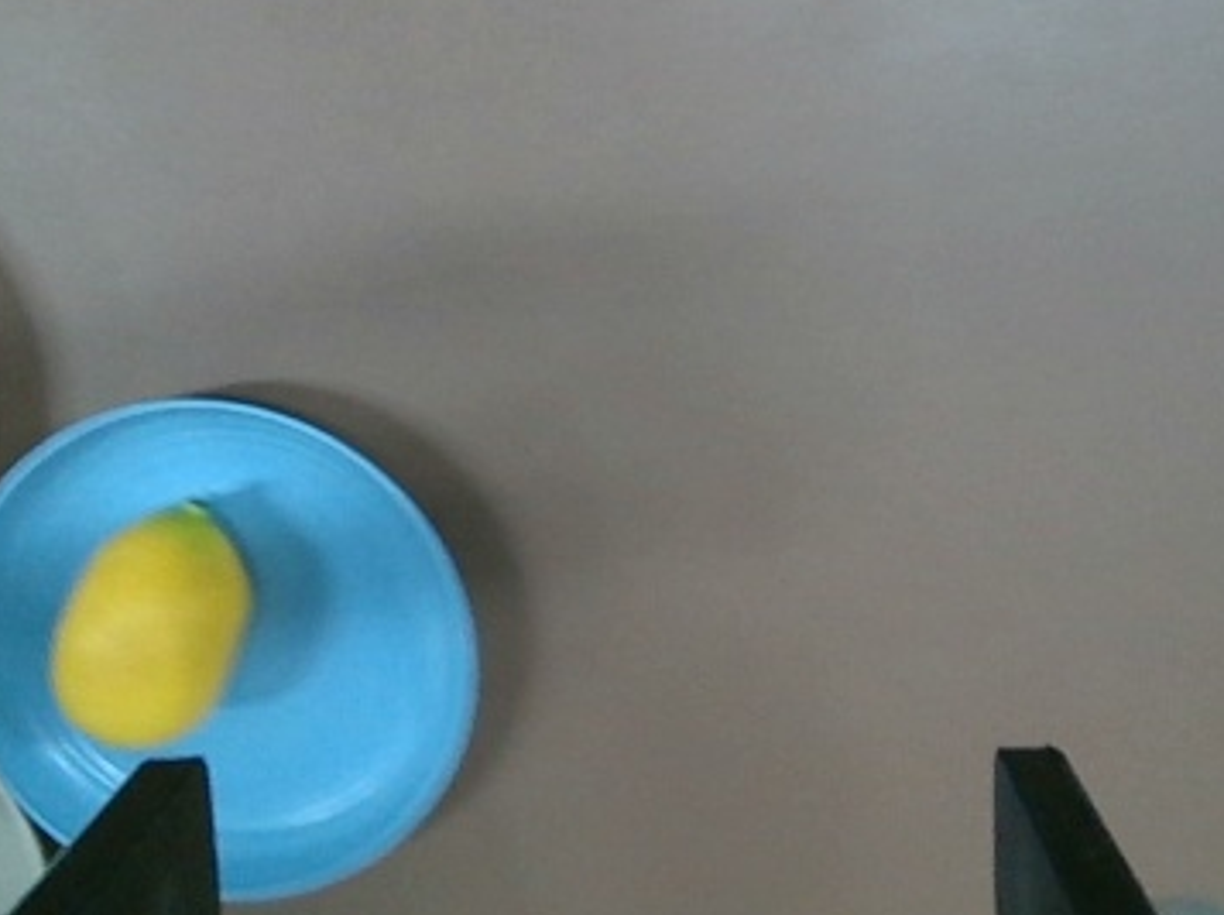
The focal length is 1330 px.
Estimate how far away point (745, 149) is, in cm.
48.0
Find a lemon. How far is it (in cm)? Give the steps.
Pixel: (152, 625)
Endpoints: (99, 739), (211, 515)
Size in the image = √((211 − 99)² + (739 − 515)²) = 250 px
Physical size ≈ 8.5 cm
Distance from the camera = focal length × physical size ÷ size in the image = 1330 × 8.5 ÷ 250 = 45.2 cm
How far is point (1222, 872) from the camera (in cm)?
51.8
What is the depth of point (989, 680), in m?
0.509
